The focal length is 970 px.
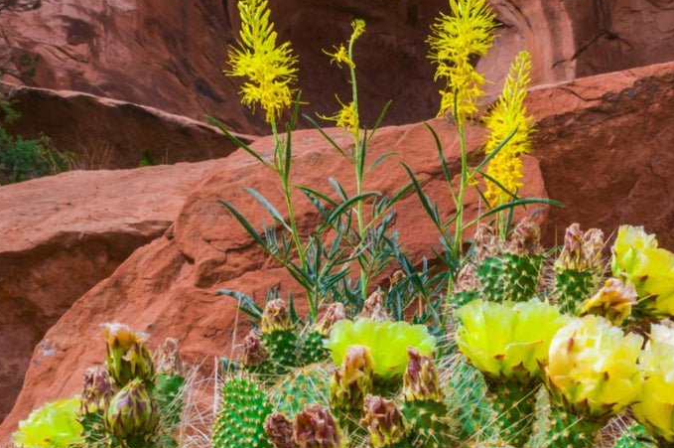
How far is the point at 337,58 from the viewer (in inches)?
96.3

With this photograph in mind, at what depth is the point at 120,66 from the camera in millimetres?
15115

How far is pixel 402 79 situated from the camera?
19.5 metres

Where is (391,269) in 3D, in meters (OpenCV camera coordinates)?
(0.17, 0.14, 2.91)

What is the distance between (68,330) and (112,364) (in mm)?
1941

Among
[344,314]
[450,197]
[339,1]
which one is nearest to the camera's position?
[344,314]

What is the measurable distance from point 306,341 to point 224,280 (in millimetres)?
1233

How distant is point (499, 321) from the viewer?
53.7 inches

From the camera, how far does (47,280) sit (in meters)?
4.84

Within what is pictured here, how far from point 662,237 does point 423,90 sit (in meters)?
16.3

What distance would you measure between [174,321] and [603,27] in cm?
1213

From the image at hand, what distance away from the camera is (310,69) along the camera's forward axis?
766 inches

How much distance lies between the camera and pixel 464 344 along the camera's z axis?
4.56 feet

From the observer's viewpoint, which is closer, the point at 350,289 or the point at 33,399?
the point at 350,289

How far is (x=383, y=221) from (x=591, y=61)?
486 inches

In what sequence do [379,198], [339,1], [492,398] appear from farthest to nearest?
[339,1]
[379,198]
[492,398]

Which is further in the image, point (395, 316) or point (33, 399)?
point (33, 399)

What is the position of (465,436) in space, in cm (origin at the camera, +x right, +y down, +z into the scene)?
(21, 34, 154)

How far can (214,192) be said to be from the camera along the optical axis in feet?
11.8

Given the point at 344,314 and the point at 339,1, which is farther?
the point at 339,1

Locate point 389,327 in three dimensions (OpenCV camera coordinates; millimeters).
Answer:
(84, 164, 1533)

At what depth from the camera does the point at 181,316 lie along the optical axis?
3010mm

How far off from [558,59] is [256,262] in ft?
39.2
